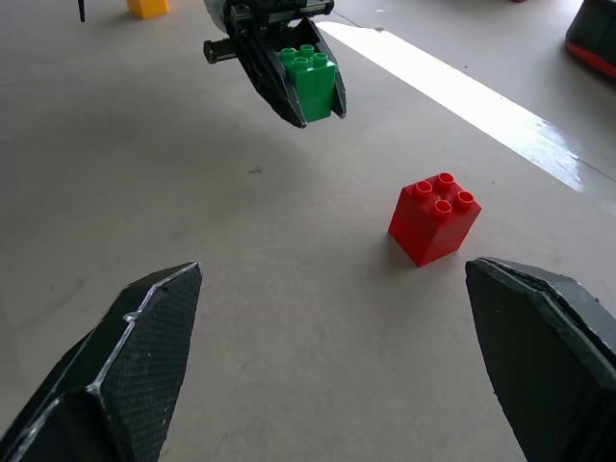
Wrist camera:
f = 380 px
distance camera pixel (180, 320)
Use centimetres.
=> 8.5 centimetres from the camera.
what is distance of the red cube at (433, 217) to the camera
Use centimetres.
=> 19.3 centimetres from the camera.
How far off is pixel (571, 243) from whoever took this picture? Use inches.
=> Looks like 9.0 inches.
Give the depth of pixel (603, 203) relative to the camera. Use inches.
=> Close to 9.9 inches.
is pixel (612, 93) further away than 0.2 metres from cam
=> yes
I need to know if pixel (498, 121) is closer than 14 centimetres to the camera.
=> no
